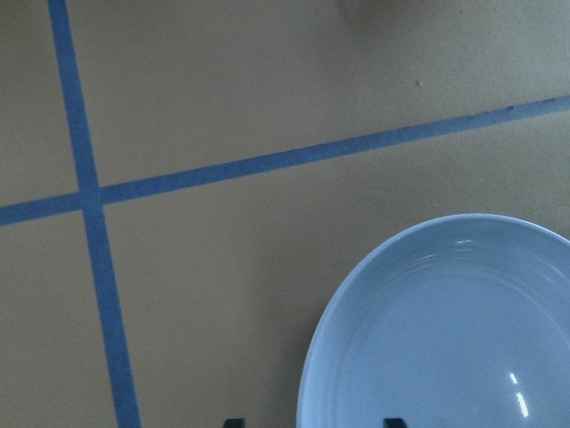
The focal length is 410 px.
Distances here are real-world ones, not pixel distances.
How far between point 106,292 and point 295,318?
0.314 feet

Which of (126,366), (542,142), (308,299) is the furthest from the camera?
(542,142)

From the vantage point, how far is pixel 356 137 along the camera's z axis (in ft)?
0.813

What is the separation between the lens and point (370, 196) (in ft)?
0.788

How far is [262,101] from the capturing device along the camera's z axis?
244 millimetres

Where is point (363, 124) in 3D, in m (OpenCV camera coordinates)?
(0.047, -0.056, 0.251)

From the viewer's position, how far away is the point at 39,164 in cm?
21.4

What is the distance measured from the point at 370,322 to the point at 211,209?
102mm

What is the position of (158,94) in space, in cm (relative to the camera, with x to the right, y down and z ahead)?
(-7.2, -6.9, 23.4)

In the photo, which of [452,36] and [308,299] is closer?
[308,299]

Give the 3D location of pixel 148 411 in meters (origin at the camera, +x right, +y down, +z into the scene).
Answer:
(-0.065, 0.092, 0.195)

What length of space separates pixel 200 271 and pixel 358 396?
0.328ft

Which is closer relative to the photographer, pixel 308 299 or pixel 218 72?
pixel 308 299

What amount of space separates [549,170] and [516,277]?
0.085 metres

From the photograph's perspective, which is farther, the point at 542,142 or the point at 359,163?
the point at 542,142

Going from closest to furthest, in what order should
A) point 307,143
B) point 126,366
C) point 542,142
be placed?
point 126,366 → point 307,143 → point 542,142

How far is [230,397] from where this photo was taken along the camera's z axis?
202 mm

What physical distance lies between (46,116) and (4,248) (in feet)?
0.237

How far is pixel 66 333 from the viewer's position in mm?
197

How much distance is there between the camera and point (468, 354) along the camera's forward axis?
0.220 metres

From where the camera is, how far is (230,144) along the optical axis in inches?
9.21

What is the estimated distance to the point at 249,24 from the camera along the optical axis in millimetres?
255

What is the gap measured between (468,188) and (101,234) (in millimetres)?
211
